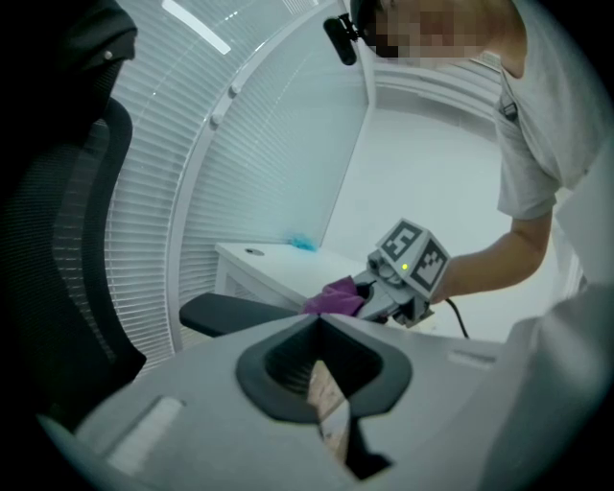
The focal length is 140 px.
What is the distance between the camera and the cloth at pixel x=332, y=297?
(A) 0.194 m
(B) 0.310 m
(A) 0.194 m
What is the distance between the camera and the surface at x=444, y=208?
(A) 0.709 m
(B) 1.007 m
(B) 1.007 m
What is the distance between the camera and the surface at x=418, y=236?
(A) 0.038 m
(B) 0.074 m
(C) 0.144 m
(C) 0.144 m
What is the distance between the camera and the surface at x=270, y=190?
(A) 1.085 m
(B) 0.586 m
(B) 0.586 m
